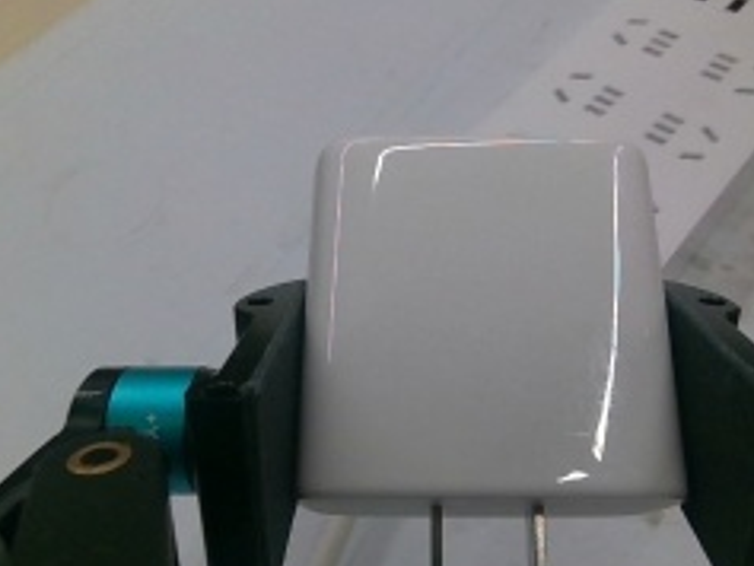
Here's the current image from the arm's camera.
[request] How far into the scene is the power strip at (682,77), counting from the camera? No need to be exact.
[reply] 263 mm.
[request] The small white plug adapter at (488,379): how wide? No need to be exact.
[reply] 51 mm.
